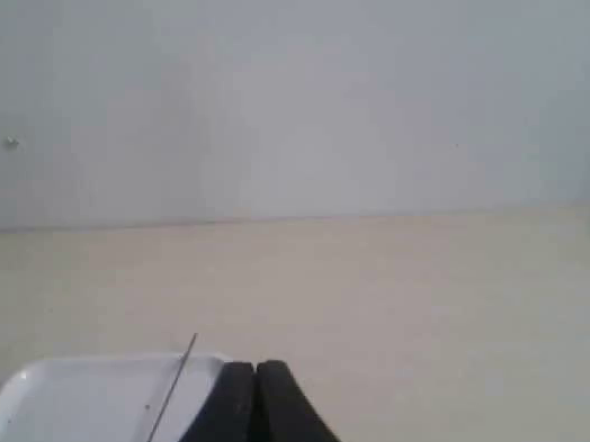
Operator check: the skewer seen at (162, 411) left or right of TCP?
left
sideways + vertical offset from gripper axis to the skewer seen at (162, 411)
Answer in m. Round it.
left by 0.06 m, down by 0.18 m
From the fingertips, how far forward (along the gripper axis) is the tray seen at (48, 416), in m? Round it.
approximately 0.25 m
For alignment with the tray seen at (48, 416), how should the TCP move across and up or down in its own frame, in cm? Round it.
left by 15 cm, down by 19 cm
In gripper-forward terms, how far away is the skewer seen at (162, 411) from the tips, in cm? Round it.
approximately 24 cm
